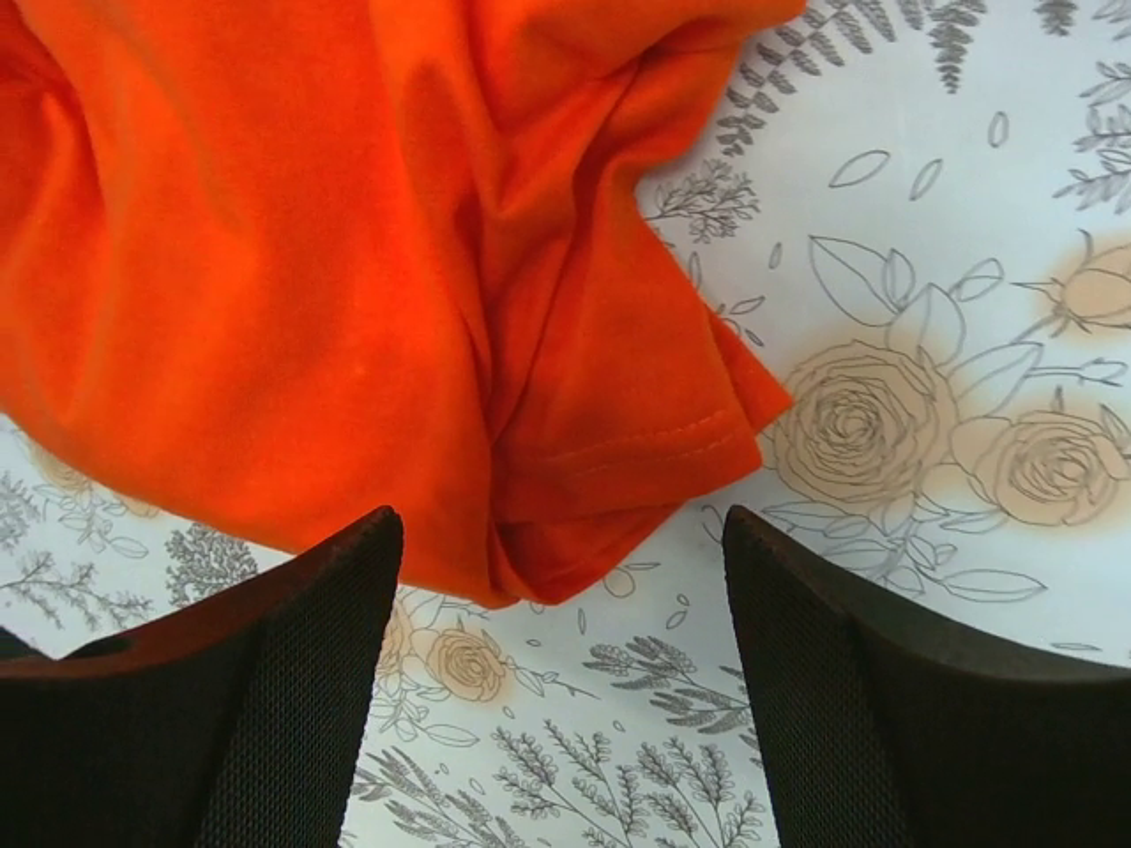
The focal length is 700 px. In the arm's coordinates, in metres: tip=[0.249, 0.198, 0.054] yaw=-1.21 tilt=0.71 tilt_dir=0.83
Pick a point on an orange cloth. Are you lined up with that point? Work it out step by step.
Orange cloth: pixel (331, 260)
Going straight down, the gripper lands at: (596, 487)
Gap right in the image: about -0.053 m
Gap up in the image: about 0.054 m
Image right, in the arm's axes = (cos(yaw), sin(yaw)) = (cos(-1.21), sin(-1.21)) = (0.353, -0.936)
Image up, in the arm's axes = (-sin(yaw), cos(yaw)) = (0.936, 0.353)
Move = gap right * image right + gap up * image up = -0.053 * (0.353, -0.936) + 0.054 * (0.936, 0.353) = (0.032, 0.069) m
New position = tip + move = (0.249, 0.198) + (0.032, 0.069) = (0.281, 0.267) m
Length of the move = sqrt(0.032^2 + 0.069^2) = 0.076 m
Lined up (within 0.02 m)? 0.076 >= 0.02, so no
